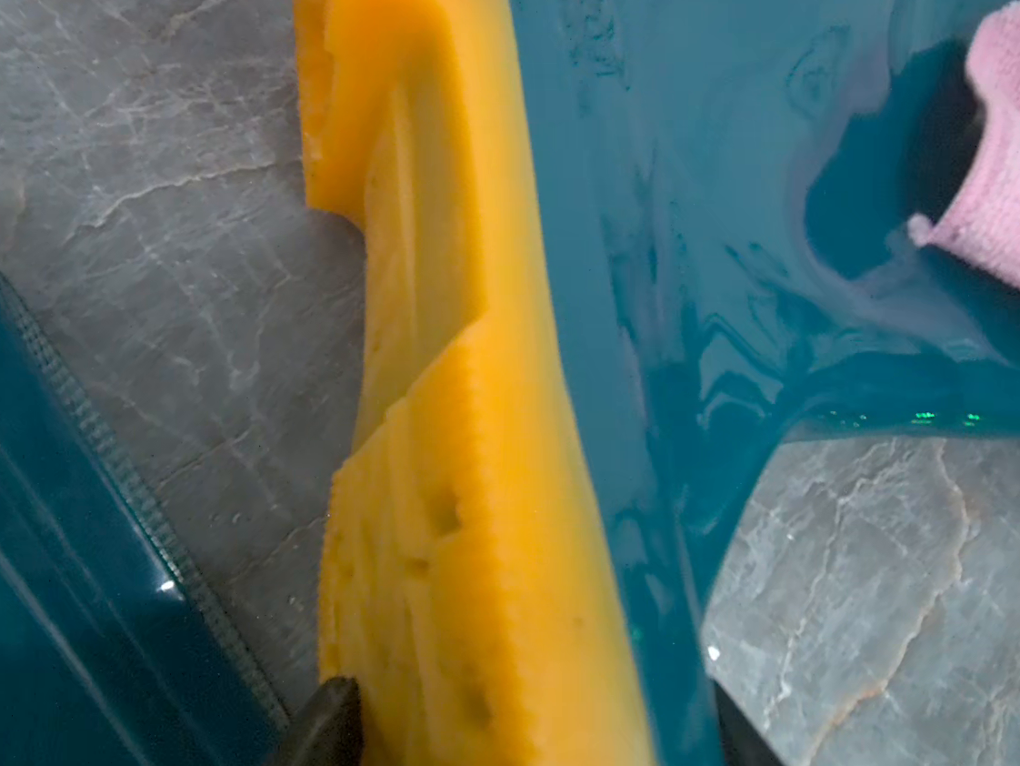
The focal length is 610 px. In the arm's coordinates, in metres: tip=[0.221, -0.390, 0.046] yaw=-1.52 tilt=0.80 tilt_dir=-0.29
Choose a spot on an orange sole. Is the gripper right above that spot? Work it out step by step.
Orange sole: at (440, 366)
Where the gripper would land: (523, 697)
Error right in the picture ≈ -0.020 m
Error up in the picture ≈ 0.041 m
Picture right, in the arm's axes = (cos(yaw), sin(yaw)) = (cos(-1.52), sin(-1.52)) = (0.051, -0.999)
Picture up, in the arm's axes = (-sin(yaw), cos(yaw)) = (0.999, 0.051)
Move = error right × picture right + error up × picture up = -0.020 × (0.051, -0.999) + 0.041 × (0.999, 0.051) = (0.040, 0.022) m
Goal = tip + move = (0.221, -0.390) + (0.040, 0.022) = (0.261, -0.368) m
Length of the move = √(0.040² + 0.022²) = 0.046 m
Lined up (within 0.02 m)? 0.046 ≥ 0.02, so no
